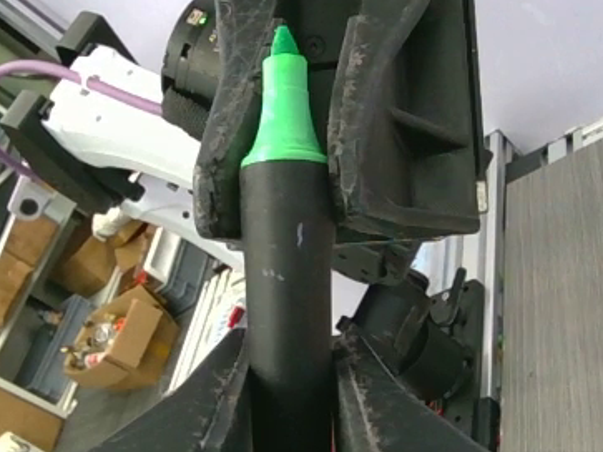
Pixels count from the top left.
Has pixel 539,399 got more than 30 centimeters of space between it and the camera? yes
